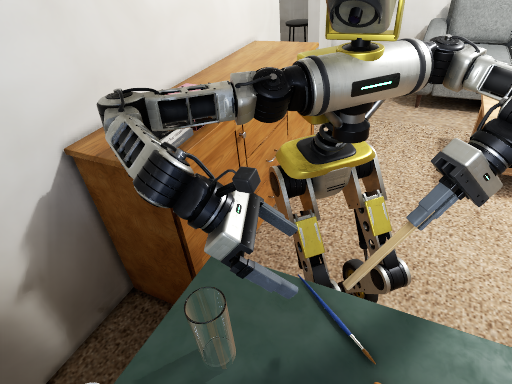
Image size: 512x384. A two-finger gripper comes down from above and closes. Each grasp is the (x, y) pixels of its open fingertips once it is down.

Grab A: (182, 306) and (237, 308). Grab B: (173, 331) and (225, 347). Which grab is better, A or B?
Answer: A

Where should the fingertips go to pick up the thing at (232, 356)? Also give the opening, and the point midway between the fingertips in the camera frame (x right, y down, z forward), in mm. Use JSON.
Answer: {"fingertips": [[181, 325], [234, 306]], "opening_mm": 86, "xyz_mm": [-74, 194, 523]}

